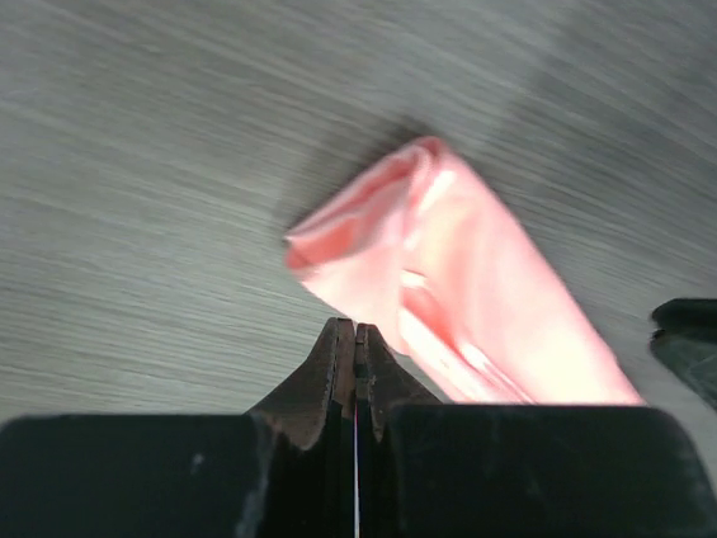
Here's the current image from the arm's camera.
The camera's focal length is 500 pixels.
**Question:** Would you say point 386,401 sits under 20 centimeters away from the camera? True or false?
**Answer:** True

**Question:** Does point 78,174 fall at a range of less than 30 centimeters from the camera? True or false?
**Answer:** True

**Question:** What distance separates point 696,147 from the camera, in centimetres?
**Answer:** 23.2 centimeters

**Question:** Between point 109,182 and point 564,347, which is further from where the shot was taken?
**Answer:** Point 564,347

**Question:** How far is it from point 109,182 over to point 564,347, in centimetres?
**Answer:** 23.1 centimeters

